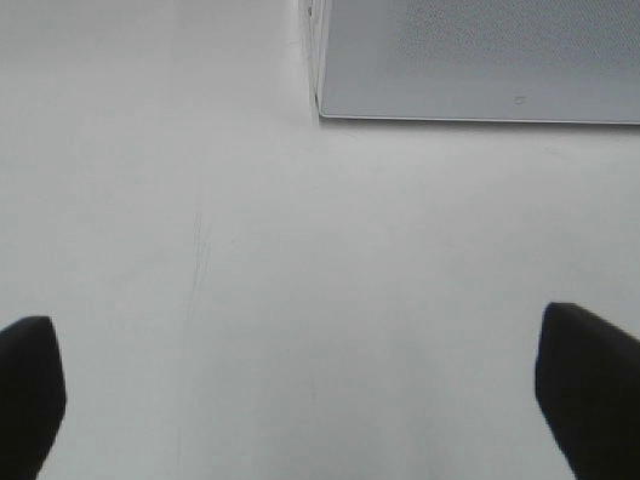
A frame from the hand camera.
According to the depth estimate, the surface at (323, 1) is 47.3 cm from the camera.
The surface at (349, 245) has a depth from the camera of 46.3 cm.
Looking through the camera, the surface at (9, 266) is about 43.4 cm away.
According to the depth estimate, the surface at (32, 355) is 10.8 cm from the camera.
